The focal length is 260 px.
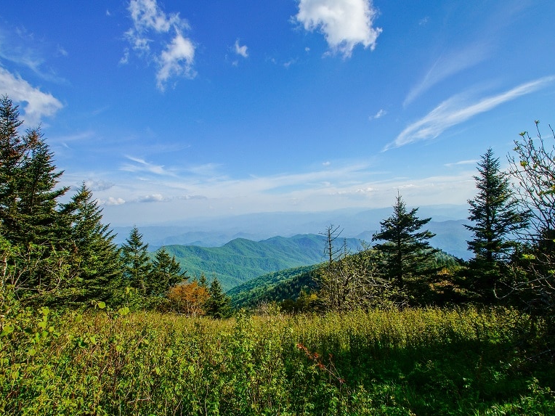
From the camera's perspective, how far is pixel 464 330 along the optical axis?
7.27m

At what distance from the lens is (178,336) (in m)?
7.85

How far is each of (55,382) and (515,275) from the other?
9.44m

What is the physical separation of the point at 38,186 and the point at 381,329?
22171 mm

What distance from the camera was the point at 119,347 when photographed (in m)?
3.17

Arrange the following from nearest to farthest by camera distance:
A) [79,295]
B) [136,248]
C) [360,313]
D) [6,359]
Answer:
[6,359] < [360,313] < [79,295] < [136,248]

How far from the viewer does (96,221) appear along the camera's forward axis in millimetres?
24288

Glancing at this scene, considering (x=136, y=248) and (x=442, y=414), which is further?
(x=136, y=248)

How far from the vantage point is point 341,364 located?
248 inches

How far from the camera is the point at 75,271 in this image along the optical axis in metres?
7.98

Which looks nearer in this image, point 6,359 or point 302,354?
point 6,359

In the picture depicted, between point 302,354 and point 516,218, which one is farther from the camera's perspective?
point 516,218

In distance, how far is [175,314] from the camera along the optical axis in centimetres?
1796

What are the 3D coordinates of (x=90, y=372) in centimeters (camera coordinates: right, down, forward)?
(-296, 262, 416)

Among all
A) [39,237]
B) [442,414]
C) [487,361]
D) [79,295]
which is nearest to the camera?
[442,414]

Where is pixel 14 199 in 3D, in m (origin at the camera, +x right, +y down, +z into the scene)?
(-16.13, -0.53, 16.29)

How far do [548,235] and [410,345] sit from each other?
13.9 feet

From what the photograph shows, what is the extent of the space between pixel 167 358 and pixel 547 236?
7.84 meters

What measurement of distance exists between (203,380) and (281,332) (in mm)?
3739

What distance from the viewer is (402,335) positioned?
293 inches

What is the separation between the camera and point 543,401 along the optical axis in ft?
12.3

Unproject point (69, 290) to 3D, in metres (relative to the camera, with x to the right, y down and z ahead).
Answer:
(-11.78, 4.72, 14.93)

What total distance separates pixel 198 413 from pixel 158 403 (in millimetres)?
873
